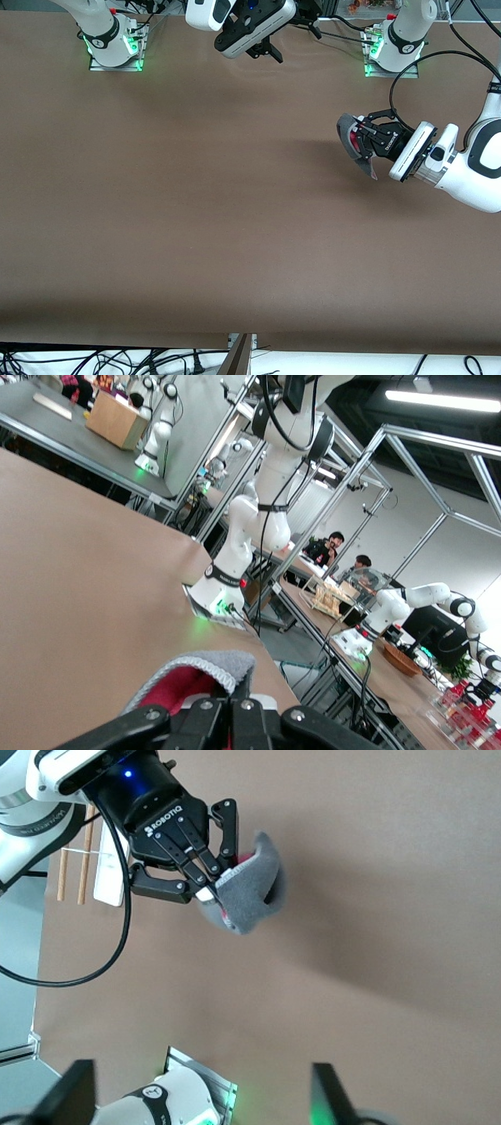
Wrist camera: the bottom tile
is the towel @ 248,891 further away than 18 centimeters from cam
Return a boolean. true
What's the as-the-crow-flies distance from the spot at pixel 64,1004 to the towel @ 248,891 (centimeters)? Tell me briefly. The estimated distance from the towel @ 248,891 to the spot at pixel 64,1004 is 100 centimeters.
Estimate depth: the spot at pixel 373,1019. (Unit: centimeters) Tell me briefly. The z-distance from the camera to the spot at pixel 373,1019 is 68 centimeters.
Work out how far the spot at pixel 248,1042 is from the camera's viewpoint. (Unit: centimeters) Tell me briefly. From the viewpoint of this photo, the spot at pixel 248,1042 is 83 centimeters away.
